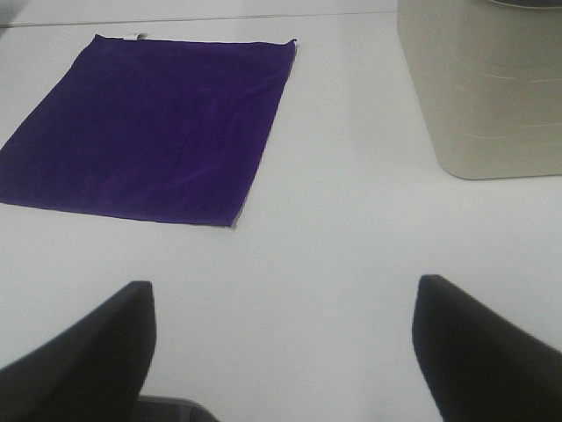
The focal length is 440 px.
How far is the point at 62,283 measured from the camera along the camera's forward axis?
408 mm

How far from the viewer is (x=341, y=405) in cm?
32.7

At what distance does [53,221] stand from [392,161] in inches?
14.15

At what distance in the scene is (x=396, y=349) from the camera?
13.76 inches

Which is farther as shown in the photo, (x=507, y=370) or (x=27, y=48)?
(x=27, y=48)

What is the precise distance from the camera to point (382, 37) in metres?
0.623

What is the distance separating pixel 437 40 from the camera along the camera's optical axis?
0.419 metres

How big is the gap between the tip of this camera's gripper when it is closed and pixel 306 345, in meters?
0.253

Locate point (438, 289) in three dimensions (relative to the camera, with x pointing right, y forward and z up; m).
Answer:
(0.038, 0.106, -0.022)

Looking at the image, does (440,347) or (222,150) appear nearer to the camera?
(440,347)

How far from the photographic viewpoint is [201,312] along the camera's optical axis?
0.380 metres

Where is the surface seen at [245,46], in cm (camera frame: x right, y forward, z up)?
(-5.1, 62.7, 21.3)

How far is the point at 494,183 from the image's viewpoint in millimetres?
448

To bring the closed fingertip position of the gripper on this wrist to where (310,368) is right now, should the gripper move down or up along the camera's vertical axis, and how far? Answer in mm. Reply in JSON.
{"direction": "down", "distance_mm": 103}

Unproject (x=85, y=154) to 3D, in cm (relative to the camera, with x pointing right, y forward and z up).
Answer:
(-22.6, 51.2, 4.8)

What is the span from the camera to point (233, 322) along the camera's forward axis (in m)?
0.373

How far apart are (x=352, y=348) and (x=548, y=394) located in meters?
0.302

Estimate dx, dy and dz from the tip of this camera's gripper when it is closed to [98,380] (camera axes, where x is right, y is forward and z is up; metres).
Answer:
(-0.036, -0.033, -0.005)

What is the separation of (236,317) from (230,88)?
0.314 meters

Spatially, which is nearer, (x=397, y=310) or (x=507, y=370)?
(x=507, y=370)

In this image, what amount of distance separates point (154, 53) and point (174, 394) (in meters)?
0.471

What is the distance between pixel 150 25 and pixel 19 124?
25.0cm

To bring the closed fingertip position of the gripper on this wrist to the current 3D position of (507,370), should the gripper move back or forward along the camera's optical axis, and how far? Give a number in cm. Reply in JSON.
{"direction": "back", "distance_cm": 4.4}

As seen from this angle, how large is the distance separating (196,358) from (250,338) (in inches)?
1.80

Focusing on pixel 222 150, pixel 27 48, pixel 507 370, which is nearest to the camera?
pixel 507 370

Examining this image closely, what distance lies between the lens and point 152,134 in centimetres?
52.5

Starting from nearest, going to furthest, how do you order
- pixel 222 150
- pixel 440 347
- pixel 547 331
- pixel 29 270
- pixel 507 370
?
pixel 507 370
pixel 440 347
pixel 547 331
pixel 29 270
pixel 222 150
